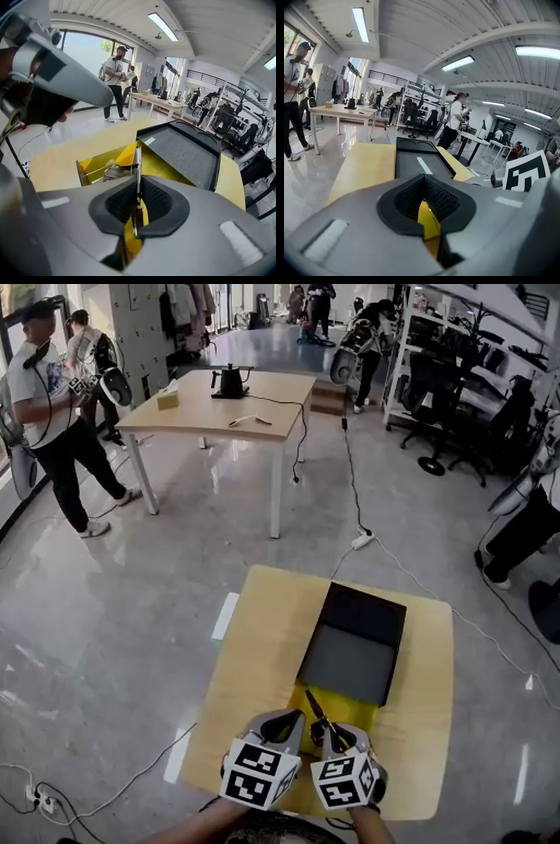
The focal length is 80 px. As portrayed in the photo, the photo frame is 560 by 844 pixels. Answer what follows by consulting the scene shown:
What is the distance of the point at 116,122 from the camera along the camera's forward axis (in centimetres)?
530.9

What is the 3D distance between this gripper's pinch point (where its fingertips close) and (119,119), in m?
5.858

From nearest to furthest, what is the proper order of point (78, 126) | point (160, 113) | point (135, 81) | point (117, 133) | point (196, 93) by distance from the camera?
1. point (117, 133)
2. point (78, 126)
3. point (135, 81)
4. point (160, 113)
5. point (196, 93)

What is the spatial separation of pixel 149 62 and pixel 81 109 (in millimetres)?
9095

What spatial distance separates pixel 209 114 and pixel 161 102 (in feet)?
22.203

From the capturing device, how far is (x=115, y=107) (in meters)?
7.689

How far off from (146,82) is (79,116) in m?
7.591

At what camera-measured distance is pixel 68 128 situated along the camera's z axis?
13.146 ft

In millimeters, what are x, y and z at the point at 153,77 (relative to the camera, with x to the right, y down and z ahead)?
(1764, -7223, 8241)

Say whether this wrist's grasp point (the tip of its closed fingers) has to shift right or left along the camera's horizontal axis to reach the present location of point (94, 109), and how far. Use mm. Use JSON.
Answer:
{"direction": "left", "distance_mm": 3983}

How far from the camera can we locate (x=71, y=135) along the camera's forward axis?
356.7 cm

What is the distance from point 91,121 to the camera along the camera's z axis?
491.9 cm

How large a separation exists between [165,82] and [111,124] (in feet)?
33.285

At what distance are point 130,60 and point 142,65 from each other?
1.710m

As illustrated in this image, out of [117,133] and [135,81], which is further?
[135,81]

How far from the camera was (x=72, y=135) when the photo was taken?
3609mm

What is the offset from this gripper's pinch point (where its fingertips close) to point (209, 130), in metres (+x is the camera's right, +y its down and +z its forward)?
(5.928, -0.622, 5.303)

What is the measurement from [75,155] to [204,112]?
8.247 metres

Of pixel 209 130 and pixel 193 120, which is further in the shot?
pixel 193 120

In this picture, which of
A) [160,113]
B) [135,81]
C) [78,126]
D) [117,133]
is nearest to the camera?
[117,133]

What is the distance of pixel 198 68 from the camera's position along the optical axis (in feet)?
34.571

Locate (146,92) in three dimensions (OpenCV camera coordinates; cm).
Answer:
(43.1, -229.3, 376.0)

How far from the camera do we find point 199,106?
5431 millimetres

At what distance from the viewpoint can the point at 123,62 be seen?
6.368m

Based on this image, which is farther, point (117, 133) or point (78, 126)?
point (78, 126)

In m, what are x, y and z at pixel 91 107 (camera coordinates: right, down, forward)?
(-4.155, -2.697, 6.568)
